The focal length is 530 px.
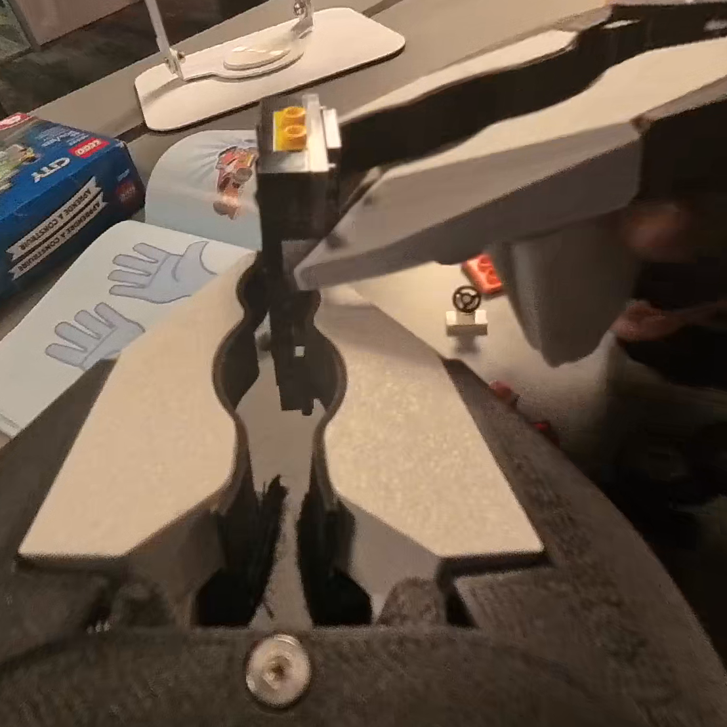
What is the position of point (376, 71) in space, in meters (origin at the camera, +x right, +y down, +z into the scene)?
(0.009, -0.232, 0.403)

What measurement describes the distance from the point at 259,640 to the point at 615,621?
0.129 feet

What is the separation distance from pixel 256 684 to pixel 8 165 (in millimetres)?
339

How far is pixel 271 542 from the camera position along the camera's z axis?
176mm

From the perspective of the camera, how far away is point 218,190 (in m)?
0.271

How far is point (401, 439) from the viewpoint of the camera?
0.272ft

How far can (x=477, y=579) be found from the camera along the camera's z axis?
67 millimetres

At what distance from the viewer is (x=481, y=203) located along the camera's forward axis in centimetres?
10.0

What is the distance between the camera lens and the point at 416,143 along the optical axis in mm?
148

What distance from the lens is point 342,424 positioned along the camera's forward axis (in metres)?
0.084

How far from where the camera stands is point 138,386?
0.085 m

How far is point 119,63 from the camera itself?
2.580 m

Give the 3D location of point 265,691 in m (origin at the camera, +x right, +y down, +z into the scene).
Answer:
(-0.010, 0.030, 0.052)

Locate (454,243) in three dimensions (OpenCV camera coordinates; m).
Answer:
(0.017, -0.024, 0.104)
